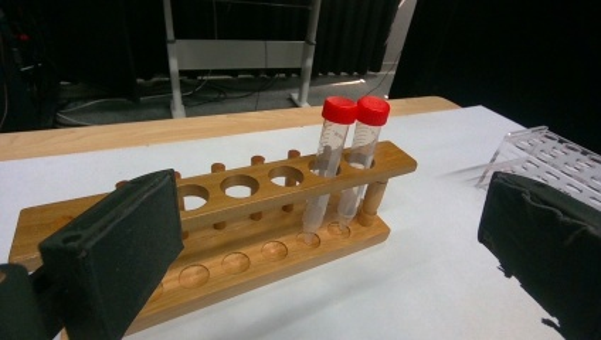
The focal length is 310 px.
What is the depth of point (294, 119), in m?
0.50
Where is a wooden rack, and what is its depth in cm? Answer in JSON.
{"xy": [248, 247], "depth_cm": 23.5}
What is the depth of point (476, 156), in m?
0.44
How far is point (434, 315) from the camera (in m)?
0.23
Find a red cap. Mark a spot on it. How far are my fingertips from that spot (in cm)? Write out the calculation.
Where the fingertips would meet: pixel (326, 190), depth ≈ 11.4 cm
Red cap: pixel (339, 112), depth ≈ 18.2 cm
Ahead = object depth − fingertip depth = 18.2 − 11.4 = 6.8 cm
Right of the fingertips ≈ 1.3 cm
Down from the fingertips ≈ -4.2 cm
Straight-line distance = √(ahead² + right² + down²) = √(6.8² + 1.3² + (-4.2)²) = 8.1 cm
